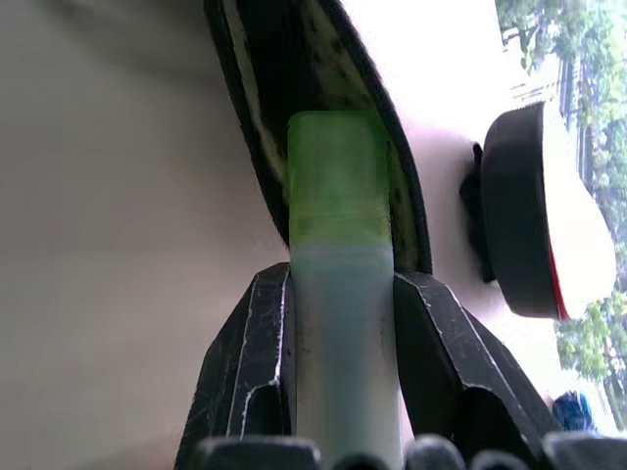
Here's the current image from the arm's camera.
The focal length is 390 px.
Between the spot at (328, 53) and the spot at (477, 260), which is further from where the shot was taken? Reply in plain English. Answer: The spot at (477, 260), it's more distant.
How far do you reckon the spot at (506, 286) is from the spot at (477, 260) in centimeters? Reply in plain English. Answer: Close to 4.7 cm.
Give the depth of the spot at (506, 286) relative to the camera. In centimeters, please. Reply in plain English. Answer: The depth is 35.0 cm.
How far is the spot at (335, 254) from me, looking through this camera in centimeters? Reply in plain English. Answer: Maybe 8.8 cm.
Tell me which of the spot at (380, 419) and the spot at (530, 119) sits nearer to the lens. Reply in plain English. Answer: It's the spot at (380, 419).
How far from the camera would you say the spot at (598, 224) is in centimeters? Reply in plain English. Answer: The depth is 40.7 cm.
